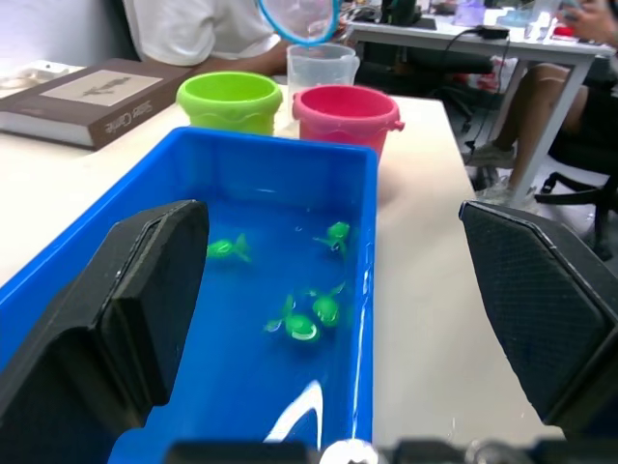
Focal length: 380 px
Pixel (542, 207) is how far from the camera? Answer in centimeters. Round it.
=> 165
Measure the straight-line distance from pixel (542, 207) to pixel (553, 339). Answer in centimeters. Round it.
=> 188
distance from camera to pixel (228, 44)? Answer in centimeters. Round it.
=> 82
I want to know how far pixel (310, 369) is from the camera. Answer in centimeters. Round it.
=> 23
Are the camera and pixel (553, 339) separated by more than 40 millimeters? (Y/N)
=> Y
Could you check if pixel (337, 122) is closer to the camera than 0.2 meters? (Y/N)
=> N
